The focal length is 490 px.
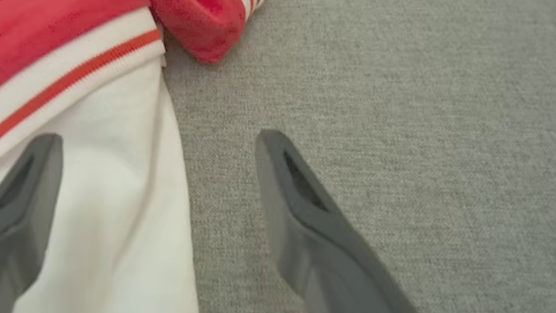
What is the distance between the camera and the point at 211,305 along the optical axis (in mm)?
142

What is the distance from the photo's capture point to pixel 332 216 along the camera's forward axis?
0.091 metres

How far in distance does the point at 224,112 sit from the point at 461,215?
0.284 ft

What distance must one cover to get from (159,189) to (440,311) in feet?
0.293

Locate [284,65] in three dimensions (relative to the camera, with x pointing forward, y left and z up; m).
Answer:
(0.203, -0.003, 0.038)

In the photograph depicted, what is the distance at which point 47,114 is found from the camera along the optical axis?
134mm

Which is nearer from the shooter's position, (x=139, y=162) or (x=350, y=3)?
(x=139, y=162)

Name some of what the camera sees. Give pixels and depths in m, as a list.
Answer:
- white sleeve (96, 254): 0.135 m

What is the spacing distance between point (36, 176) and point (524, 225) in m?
0.150

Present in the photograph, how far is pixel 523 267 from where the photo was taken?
162 mm

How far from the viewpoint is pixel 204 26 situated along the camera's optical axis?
17.0 cm

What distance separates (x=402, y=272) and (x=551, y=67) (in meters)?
0.124

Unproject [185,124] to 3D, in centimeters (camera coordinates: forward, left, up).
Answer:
(17.7, 3.4, 1.2)

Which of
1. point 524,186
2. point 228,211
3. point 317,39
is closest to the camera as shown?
point 228,211

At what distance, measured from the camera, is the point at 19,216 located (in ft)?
0.257

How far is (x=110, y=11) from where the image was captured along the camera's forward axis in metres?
0.136

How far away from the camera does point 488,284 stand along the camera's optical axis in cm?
15.8

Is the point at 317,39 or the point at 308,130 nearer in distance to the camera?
the point at 308,130
